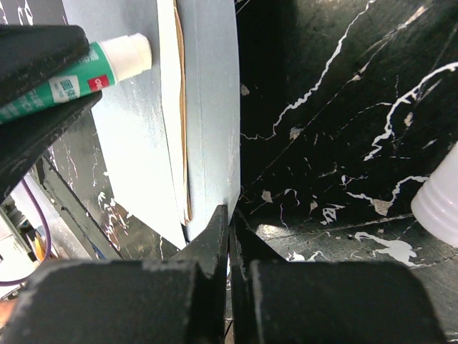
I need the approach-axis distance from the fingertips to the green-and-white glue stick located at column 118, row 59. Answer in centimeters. 3.7 centimeters
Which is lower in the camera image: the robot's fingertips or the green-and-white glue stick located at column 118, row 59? The robot's fingertips
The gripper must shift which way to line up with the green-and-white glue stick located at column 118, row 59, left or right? Left
